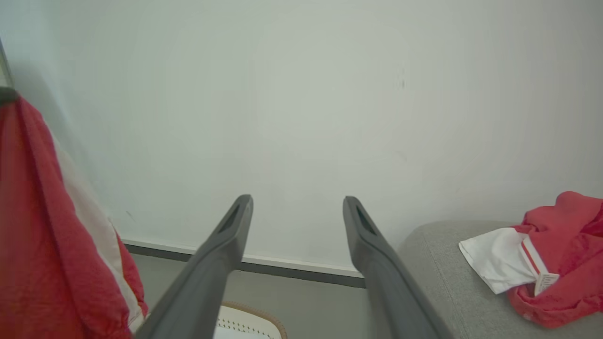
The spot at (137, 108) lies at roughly 666 millimeters from the camera.
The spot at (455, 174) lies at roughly 543 millimeters from the camera.
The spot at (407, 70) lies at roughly 487 millimeters from the camera.
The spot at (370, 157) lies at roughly 574 millimeters from the camera.
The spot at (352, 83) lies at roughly 521 millimeters from the camera.
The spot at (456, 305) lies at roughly 292 millimeters from the camera.
